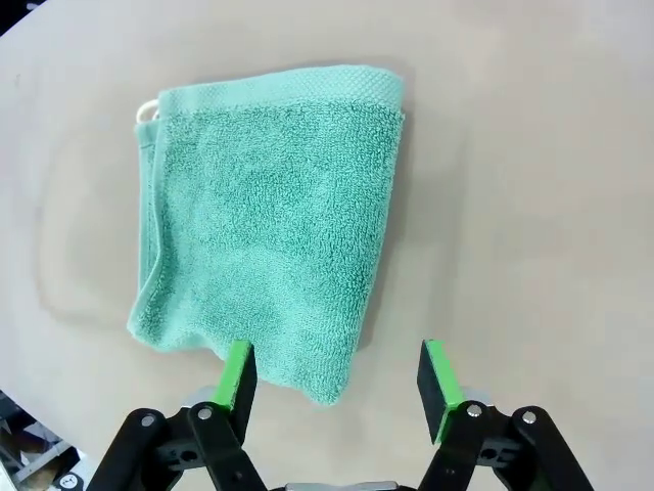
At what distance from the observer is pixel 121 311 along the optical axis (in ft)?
0.96

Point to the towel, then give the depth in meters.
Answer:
(271,215), 0.203 meters

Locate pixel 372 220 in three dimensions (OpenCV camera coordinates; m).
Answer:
(0.022, -0.017, 0.182)

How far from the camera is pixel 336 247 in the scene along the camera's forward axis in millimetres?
186

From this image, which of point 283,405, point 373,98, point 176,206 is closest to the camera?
point 373,98

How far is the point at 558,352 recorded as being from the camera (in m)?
0.20

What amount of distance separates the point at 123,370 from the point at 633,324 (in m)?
0.42

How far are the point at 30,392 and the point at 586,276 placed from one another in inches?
26.51

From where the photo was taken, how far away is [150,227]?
242mm

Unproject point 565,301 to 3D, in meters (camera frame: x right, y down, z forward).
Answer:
(0.142, 0.028, 0.190)

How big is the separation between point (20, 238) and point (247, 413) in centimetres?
41.2

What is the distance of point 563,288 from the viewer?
0.19m

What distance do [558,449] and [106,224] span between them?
0.33 meters

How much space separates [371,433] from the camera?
242mm

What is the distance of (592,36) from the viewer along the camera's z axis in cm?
15.5

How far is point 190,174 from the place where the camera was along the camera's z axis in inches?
8.72

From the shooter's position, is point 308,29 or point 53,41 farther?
point 53,41

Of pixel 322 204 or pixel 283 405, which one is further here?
pixel 283 405
